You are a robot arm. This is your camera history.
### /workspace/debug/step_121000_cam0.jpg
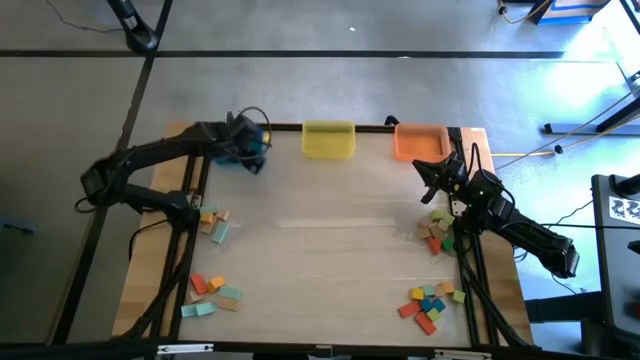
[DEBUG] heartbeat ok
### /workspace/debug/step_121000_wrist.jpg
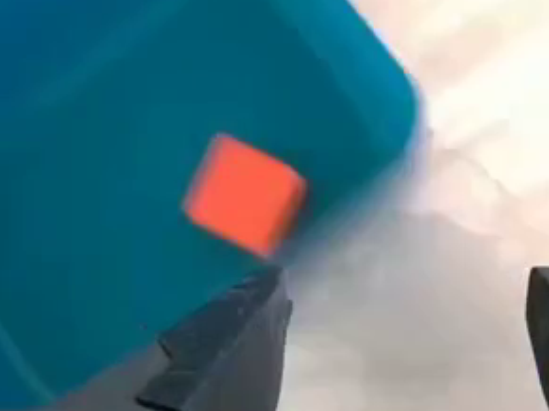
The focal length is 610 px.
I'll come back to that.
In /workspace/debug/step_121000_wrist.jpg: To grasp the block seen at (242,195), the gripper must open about 3.8cm.
